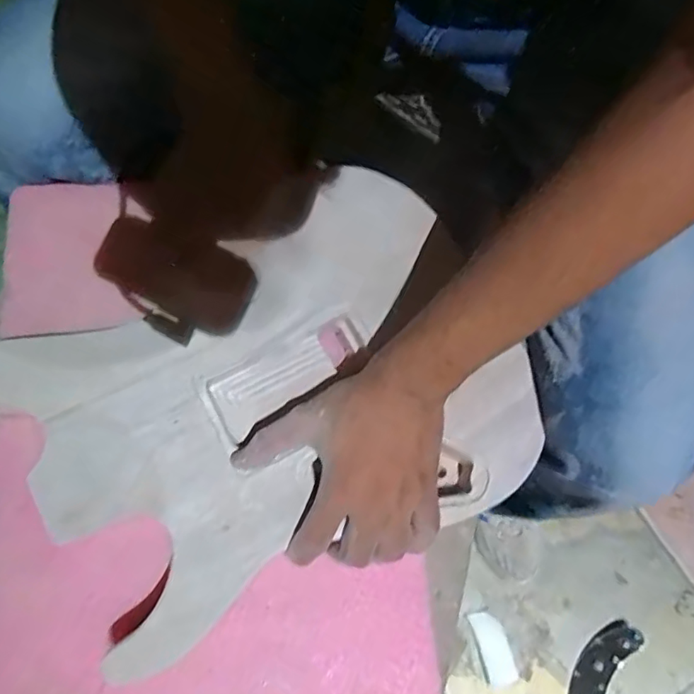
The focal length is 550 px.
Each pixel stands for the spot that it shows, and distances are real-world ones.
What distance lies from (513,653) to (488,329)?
658 millimetres

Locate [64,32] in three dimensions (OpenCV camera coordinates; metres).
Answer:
(-0.214, -0.237, 0.409)

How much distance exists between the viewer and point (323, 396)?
389 millimetres

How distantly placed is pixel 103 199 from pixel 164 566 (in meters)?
0.322

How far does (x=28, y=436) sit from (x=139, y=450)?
0.110m

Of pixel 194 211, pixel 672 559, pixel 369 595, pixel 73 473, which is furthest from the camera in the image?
pixel 672 559

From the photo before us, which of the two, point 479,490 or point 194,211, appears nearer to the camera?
point 479,490

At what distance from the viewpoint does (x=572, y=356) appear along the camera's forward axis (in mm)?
396

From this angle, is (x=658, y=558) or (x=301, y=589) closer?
(x=301, y=589)

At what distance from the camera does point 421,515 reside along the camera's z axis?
1.258ft

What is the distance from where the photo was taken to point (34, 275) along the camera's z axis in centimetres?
46.5

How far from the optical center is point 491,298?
32.2cm

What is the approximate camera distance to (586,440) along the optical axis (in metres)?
0.393

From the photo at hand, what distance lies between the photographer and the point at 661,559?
0.844 meters

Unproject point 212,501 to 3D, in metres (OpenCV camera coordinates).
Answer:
(-0.096, 0.110, 0.382)

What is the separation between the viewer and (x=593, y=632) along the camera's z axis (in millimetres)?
803

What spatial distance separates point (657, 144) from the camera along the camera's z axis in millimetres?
246

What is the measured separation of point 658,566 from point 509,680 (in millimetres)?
280

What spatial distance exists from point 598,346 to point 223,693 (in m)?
0.360

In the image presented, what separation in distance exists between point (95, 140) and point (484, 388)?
37.9 centimetres

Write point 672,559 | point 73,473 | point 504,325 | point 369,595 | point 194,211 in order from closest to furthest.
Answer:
point 504,325, point 73,473, point 369,595, point 194,211, point 672,559

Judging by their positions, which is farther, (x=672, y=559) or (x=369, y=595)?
(x=672, y=559)

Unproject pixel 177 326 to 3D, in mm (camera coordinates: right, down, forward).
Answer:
(-131, -16, 418)
